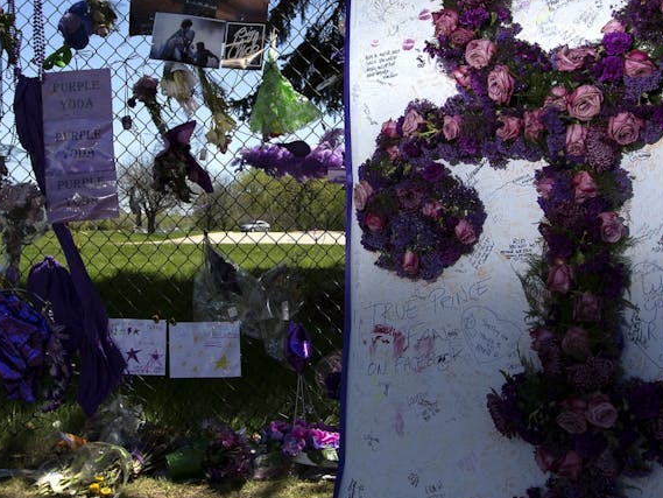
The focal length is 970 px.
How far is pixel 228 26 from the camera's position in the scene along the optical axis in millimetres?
4151

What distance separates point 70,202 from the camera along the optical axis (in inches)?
161

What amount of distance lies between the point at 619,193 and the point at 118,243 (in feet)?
9.16

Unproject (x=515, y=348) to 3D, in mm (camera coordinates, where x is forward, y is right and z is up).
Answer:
(2705, 502, -271)

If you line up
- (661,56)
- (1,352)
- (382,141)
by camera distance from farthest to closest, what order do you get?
1. (1,352)
2. (382,141)
3. (661,56)

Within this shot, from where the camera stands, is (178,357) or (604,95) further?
(178,357)

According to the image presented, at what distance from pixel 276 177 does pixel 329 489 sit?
138cm

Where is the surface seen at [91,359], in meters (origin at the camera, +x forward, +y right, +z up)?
(4.30, -1.08, -0.50)

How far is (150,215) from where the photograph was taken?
431cm

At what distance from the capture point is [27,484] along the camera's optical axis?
425 cm

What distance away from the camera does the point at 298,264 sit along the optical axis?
4766 mm

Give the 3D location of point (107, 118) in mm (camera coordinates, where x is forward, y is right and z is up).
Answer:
(4118, -965, 561)

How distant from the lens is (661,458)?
8.07ft

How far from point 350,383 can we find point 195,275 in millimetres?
1802

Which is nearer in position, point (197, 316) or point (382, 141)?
point (382, 141)

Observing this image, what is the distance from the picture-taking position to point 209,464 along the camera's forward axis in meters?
4.35

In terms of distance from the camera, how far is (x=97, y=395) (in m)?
4.32

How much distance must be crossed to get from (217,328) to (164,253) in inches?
39.5

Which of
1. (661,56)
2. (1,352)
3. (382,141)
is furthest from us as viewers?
(1,352)

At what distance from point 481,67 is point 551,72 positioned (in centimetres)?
19

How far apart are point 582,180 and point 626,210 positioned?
0.45 ft

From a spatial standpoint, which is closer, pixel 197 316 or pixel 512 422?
pixel 512 422

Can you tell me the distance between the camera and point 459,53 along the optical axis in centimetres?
278
